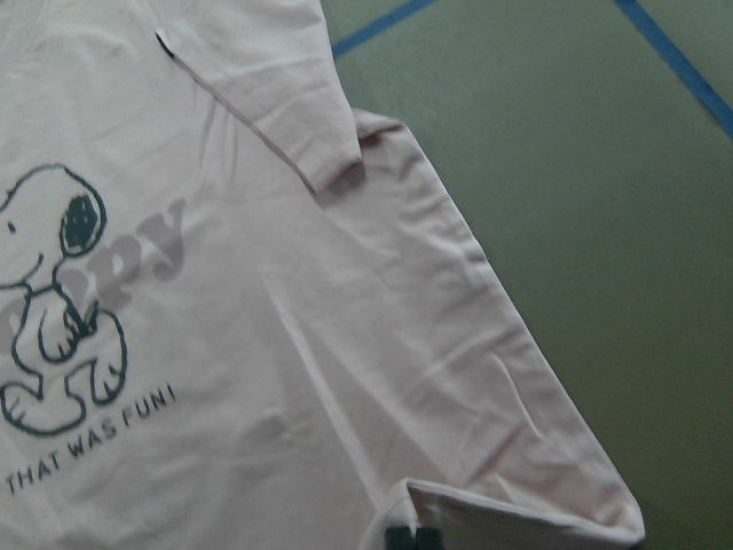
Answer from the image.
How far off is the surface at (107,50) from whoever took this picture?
0.371m.
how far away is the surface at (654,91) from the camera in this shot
0.293m.
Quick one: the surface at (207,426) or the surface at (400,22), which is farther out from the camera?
The surface at (400,22).
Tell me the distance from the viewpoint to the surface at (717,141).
0.279m.
